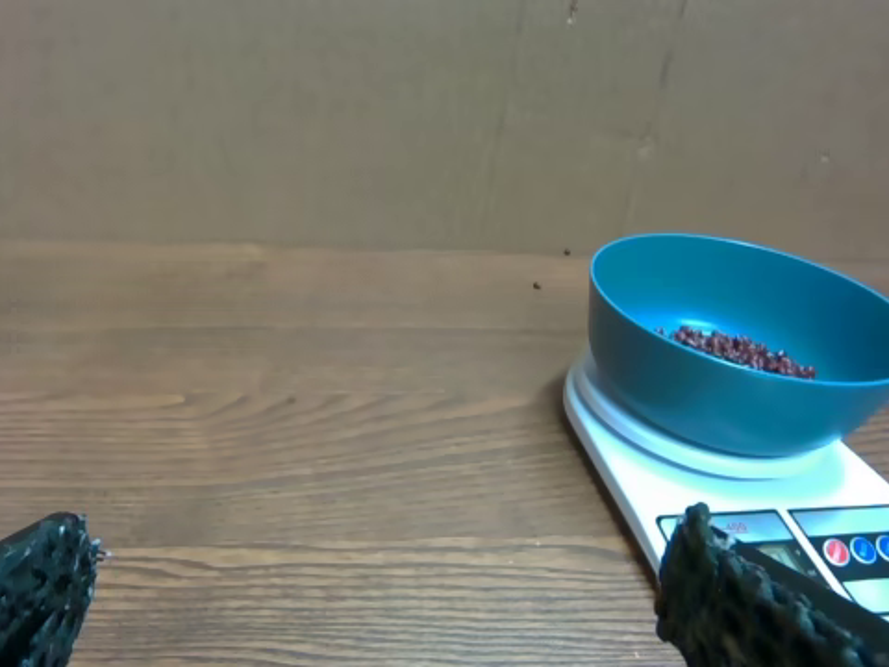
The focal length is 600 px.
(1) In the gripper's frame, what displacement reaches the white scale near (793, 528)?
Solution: Go 202 mm right, 144 mm down and 153 mm forward.
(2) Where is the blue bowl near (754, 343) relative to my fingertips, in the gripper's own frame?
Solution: The TCP reaches the blue bowl near (754, 343) after a tool-frame translation of 241 mm right, 106 mm down and 280 mm forward.
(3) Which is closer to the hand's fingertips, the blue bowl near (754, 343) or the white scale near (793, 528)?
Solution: Looks like the white scale.
